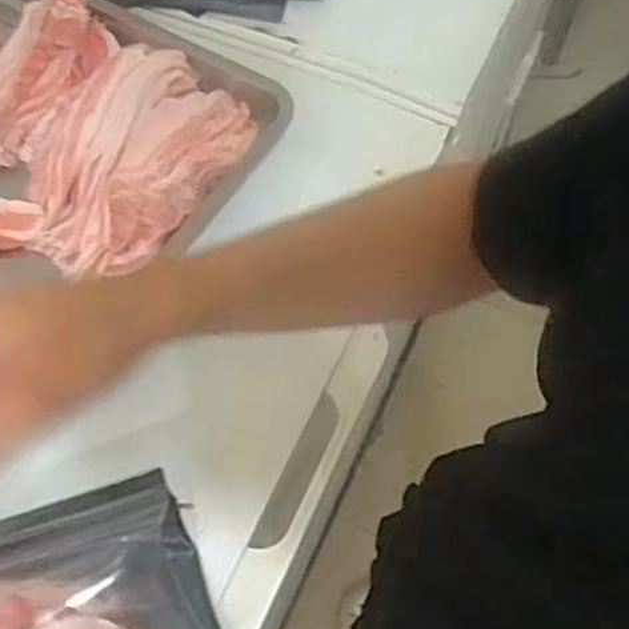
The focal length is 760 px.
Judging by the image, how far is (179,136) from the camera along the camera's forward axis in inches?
26.52

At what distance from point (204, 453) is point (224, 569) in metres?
0.09

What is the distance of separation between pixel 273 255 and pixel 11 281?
0.33 meters

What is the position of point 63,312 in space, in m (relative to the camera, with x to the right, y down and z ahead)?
(-0.121, -0.001, 0.355)

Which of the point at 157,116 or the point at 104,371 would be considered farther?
the point at 157,116

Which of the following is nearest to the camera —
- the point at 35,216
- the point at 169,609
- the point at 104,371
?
the point at 104,371

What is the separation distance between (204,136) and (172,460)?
287 millimetres

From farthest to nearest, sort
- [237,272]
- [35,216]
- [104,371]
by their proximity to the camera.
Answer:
[35,216]
[237,272]
[104,371]

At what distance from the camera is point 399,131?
73.0cm

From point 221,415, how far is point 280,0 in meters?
0.46

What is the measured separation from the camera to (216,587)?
55.5 centimetres

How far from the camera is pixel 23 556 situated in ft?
1.71

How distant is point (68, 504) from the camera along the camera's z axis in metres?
0.53

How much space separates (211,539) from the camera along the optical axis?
0.57m

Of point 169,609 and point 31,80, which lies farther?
point 31,80

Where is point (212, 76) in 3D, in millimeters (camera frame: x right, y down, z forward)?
(-99, -227, 710)

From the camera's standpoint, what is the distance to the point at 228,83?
0.71 m

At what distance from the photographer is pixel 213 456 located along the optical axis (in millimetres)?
604

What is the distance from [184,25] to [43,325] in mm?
520

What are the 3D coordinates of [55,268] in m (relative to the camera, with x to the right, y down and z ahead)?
(-0.228, -0.041, 0.647)

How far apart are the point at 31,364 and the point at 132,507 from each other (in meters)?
0.22

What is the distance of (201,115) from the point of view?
0.69 metres

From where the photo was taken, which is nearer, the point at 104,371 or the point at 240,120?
the point at 104,371
